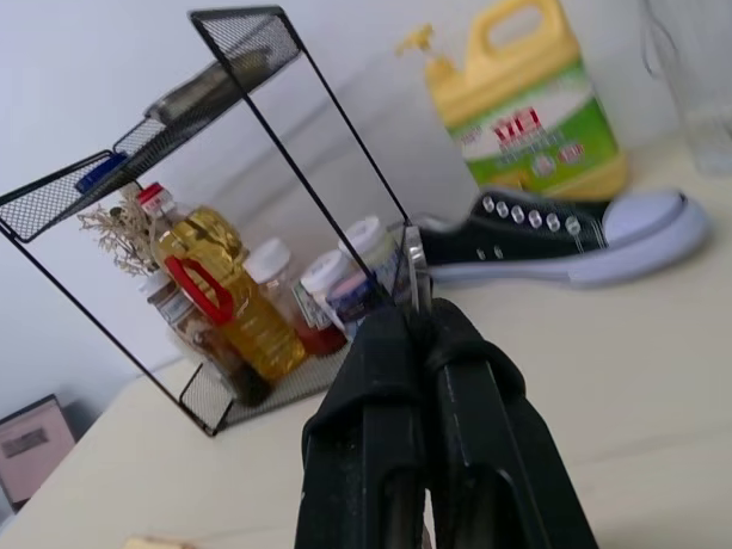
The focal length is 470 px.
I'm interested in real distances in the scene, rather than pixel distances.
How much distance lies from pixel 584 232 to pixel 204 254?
0.38 metres

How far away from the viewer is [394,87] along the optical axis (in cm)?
53.2

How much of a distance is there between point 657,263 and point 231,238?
41.2cm

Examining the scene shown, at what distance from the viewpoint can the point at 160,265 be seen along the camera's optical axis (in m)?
0.50

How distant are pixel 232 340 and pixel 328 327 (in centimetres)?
11.1

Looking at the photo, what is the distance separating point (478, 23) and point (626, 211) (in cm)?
22.1

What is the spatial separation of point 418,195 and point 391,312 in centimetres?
50.2

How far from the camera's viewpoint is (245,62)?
1.325ft

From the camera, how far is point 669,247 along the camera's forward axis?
347 mm

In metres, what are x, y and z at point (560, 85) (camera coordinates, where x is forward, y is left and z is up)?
(0.430, -0.177, 0.172)

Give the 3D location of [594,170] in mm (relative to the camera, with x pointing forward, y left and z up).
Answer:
(465, -225, 103)

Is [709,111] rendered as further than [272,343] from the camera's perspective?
No

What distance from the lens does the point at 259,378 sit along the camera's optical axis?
55.2cm

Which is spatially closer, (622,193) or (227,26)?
(227,26)

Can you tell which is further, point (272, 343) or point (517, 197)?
point (272, 343)

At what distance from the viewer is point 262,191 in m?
0.63

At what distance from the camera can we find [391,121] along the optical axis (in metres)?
0.55

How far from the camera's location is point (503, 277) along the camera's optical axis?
18.20 inches

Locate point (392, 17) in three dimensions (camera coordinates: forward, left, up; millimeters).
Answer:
(502, -28, 274)

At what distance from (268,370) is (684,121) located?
495 millimetres

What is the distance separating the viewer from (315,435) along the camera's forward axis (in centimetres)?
6.6
